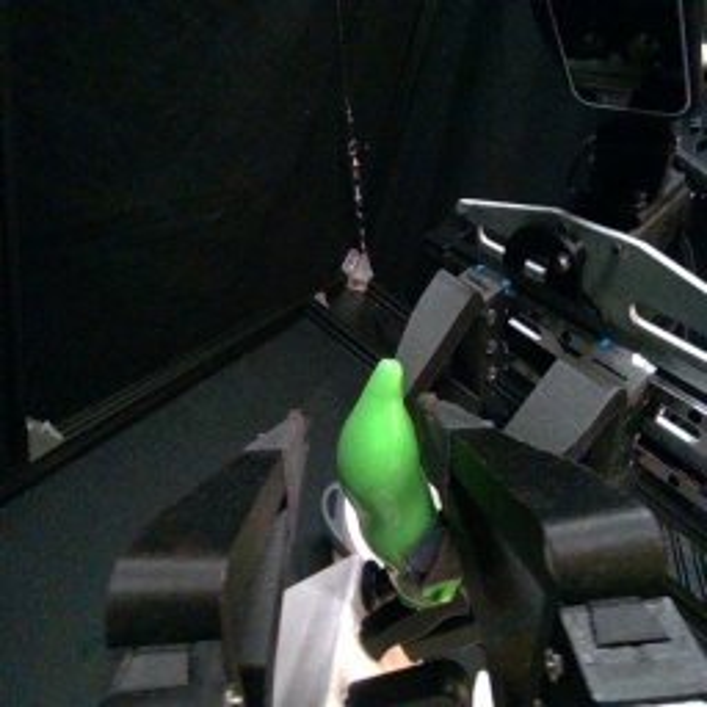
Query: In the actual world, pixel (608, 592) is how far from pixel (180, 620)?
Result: 7.0 cm
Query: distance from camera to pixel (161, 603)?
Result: 6.9 cm
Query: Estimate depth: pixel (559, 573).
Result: 7.1 cm
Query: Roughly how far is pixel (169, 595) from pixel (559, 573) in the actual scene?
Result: 6.3 cm
